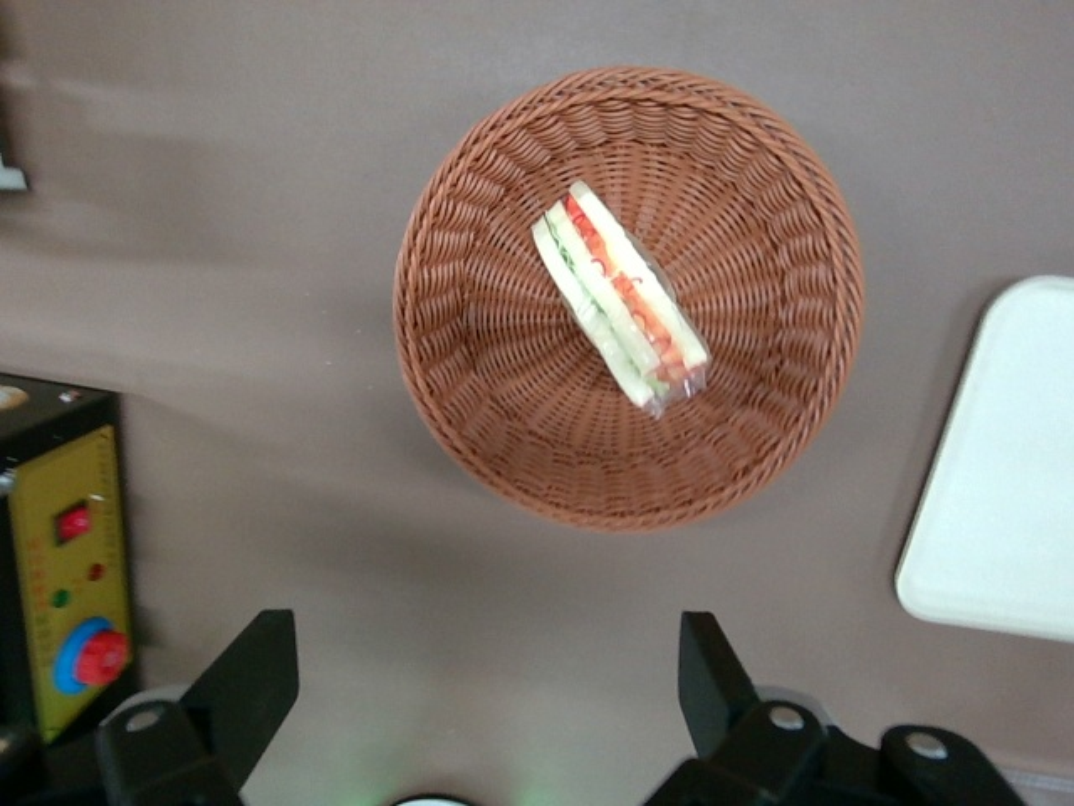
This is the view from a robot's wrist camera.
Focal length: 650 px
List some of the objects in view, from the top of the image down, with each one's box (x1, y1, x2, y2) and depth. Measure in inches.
brown wicker basket: [394, 67, 863, 531]; 16.8 in
wrapped sandwich: [532, 181, 710, 416]; 14.4 in
white plastic tray: [896, 277, 1074, 641]; 19.4 in
yellow black control box: [0, 374, 138, 742]; 19.5 in

